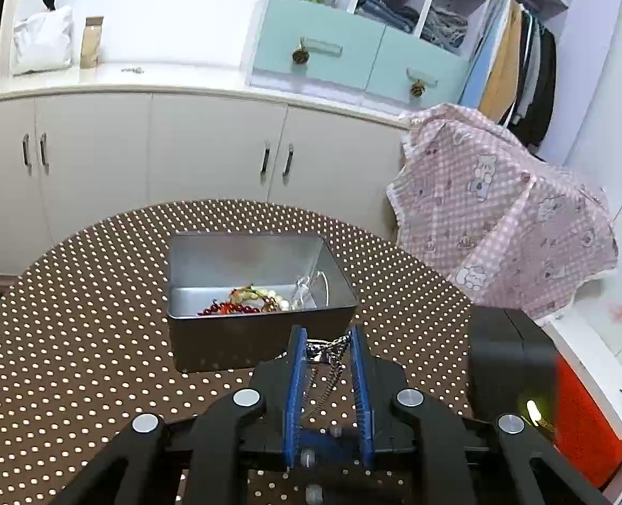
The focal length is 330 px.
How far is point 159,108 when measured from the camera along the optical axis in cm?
75.7

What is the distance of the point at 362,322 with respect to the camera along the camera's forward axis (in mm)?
328

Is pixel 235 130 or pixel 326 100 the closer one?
pixel 235 130

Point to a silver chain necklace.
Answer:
(324, 350)

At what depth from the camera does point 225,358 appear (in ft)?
0.784

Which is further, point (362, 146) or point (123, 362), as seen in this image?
point (362, 146)

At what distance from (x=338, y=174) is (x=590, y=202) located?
2.812 ft

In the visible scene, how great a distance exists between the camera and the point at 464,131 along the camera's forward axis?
33.89 inches

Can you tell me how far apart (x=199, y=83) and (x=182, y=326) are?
0.803 metres

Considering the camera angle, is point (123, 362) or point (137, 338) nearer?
point (123, 362)

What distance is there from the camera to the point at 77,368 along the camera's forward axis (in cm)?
20.4

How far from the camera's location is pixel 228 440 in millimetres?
62

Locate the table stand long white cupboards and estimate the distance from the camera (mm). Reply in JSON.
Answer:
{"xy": [138, 157], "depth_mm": 816}

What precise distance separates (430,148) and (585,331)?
3.148ft

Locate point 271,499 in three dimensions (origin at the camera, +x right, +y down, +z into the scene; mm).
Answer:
(-28, 161, 173)

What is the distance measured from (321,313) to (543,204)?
762mm

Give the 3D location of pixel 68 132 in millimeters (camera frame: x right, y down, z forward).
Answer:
(-679, -330, 700)

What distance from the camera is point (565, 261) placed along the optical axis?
86.2 cm

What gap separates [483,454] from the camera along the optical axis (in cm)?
5.8
